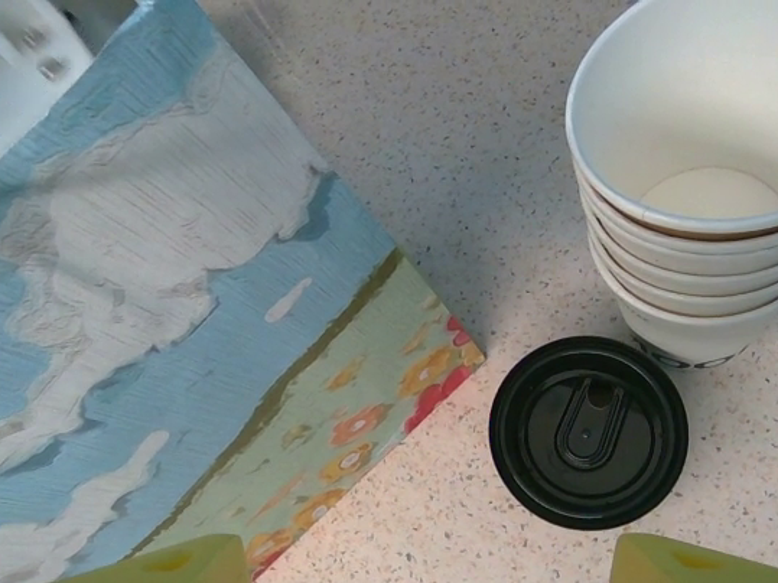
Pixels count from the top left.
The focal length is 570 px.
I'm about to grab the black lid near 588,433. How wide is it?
8.8 cm
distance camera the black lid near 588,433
27.5 cm
